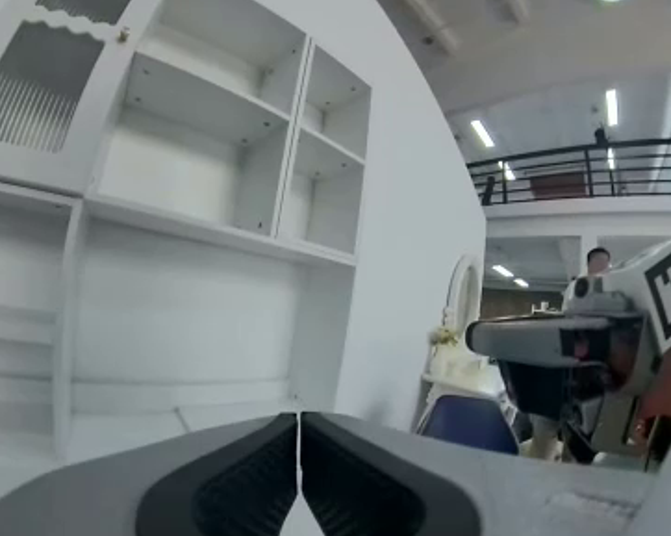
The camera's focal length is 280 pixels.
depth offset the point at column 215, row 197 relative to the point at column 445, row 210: -1.12 meters
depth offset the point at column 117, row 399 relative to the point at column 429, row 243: -1.15 meters
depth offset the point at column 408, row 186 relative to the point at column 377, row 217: 0.21 meters
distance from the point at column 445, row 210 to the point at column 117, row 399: 2.03 meters
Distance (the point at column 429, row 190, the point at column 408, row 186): 0.26 meters
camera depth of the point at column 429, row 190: 1.72 meters
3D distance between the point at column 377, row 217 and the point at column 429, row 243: 0.56 meters
